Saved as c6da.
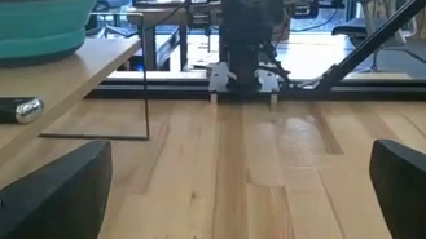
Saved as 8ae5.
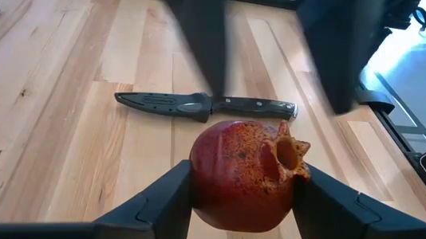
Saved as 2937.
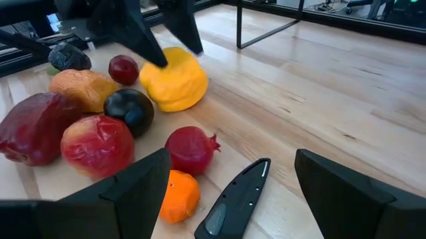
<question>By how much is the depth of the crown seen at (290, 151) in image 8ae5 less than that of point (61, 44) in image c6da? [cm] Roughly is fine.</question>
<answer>33 cm.</answer>
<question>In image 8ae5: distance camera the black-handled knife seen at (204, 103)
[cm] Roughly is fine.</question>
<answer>~27 cm.</answer>
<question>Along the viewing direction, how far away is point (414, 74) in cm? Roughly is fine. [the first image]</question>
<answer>~84 cm.</answer>
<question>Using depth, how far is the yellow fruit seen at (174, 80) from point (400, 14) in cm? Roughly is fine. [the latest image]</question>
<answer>~290 cm.</answer>
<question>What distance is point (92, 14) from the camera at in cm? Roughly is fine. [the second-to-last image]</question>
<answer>~39 cm.</answer>
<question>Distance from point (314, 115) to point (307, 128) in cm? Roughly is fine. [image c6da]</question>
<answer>~6 cm.</answer>
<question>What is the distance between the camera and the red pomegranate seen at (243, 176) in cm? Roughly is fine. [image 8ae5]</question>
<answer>~8 cm.</answer>
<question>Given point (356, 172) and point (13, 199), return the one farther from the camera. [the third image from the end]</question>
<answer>Point (356, 172).</answer>
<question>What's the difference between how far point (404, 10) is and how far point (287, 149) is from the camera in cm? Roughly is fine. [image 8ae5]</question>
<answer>~49 cm.</answer>
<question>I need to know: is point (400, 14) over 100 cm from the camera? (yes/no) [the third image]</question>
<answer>Yes.</answer>
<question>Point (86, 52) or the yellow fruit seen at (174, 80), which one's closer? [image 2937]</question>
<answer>The yellow fruit seen at (174, 80).</answer>
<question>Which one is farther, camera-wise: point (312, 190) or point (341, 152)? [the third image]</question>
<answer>Point (341, 152).</answer>
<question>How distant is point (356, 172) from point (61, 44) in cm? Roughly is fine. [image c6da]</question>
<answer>~37 cm.</answer>
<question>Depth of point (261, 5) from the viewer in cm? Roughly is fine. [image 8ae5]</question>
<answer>~54 cm.</answer>
